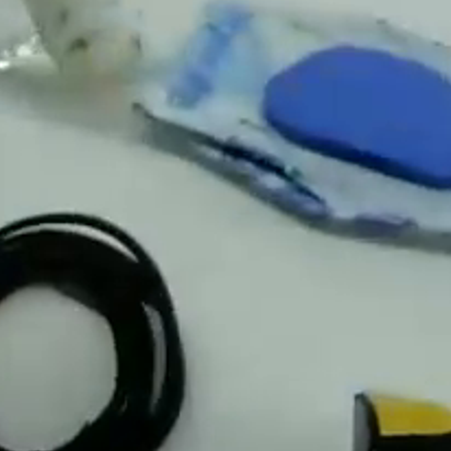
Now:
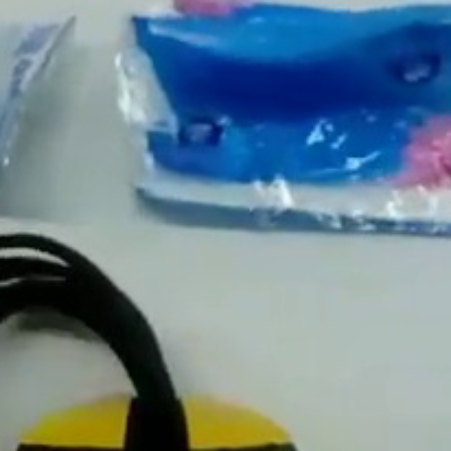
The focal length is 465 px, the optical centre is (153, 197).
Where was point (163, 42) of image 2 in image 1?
out of view
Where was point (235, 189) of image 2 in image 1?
out of view
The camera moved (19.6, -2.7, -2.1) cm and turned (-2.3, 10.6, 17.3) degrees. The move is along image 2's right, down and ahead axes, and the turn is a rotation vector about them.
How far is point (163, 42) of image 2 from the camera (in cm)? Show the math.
In image 1: out of view, so can't triangulate
Depth ≈ 15.9 cm
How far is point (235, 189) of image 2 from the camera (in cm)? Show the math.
In image 1: out of view, so can't triangulate
Depth ≈ 15.6 cm
